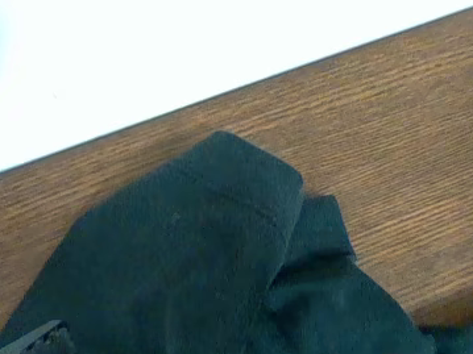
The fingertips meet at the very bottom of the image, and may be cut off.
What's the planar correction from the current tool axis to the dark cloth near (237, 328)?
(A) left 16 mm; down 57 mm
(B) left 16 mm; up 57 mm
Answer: A
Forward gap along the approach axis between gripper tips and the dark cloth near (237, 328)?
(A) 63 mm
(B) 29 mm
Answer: A
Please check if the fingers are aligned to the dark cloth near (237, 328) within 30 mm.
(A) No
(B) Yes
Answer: A
